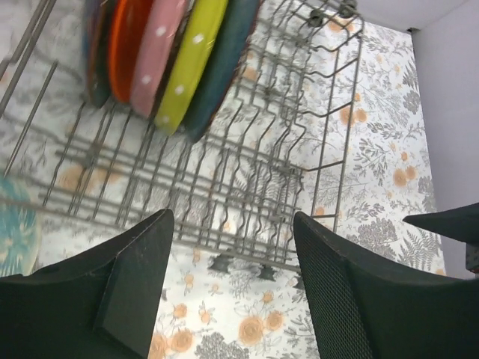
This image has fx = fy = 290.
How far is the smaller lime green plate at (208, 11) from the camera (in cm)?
28.0
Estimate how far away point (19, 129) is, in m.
0.355
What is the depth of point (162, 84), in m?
0.293
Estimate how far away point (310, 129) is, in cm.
54.3
